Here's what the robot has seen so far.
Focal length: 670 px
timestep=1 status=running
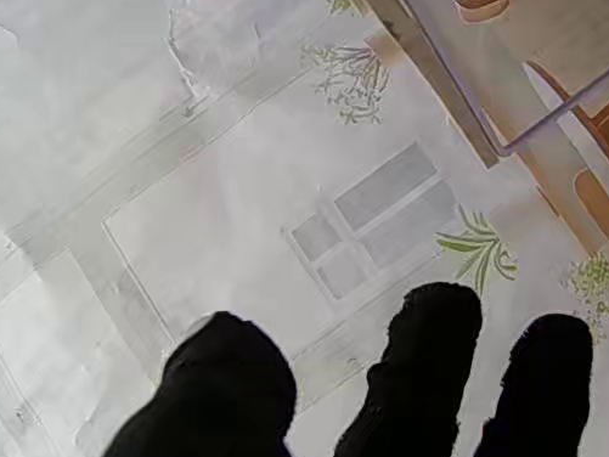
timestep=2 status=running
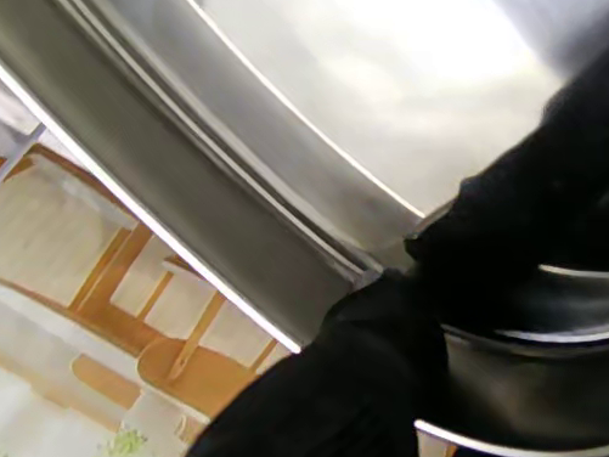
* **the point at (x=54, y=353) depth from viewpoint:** 655 mm.
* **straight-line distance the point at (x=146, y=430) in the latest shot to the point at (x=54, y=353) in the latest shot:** 108 mm.
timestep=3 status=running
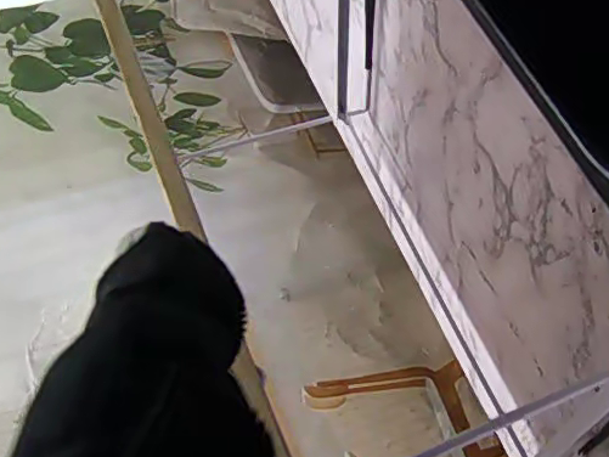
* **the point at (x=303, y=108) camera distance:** 1013 mm.
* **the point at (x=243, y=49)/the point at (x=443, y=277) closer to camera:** The point at (x=443, y=277).
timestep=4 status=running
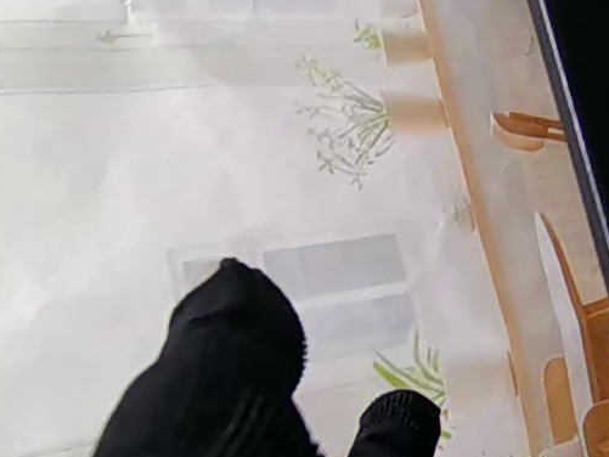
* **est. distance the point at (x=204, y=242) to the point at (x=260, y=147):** 78 mm.
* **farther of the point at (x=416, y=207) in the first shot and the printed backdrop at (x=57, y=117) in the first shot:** The printed backdrop at (x=57, y=117) in the first shot.
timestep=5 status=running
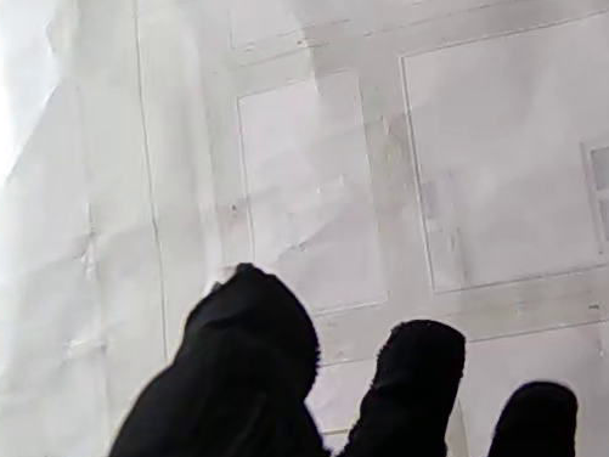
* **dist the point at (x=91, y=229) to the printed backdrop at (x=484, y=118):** 421 mm.
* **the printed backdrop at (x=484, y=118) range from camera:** 575 mm.
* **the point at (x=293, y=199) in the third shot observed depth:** 915 mm.
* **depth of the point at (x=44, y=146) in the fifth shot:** 802 mm.
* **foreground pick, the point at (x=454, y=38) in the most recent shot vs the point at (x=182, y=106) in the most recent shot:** The point at (x=454, y=38) in the most recent shot.
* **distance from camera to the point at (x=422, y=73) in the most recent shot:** 607 mm.
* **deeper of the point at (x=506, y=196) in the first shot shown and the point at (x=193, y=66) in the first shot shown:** The point at (x=193, y=66) in the first shot shown.
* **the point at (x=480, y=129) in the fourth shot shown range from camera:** 522 mm.
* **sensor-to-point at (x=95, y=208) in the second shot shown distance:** 714 mm.
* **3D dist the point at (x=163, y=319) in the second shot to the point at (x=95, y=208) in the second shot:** 132 mm.
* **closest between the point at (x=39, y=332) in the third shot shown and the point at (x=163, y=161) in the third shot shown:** The point at (x=163, y=161) in the third shot shown.
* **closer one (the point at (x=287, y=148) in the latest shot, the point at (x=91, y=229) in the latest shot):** The point at (x=287, y=148) in the latest shot.
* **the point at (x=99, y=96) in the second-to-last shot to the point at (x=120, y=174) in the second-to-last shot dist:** 55 mm.
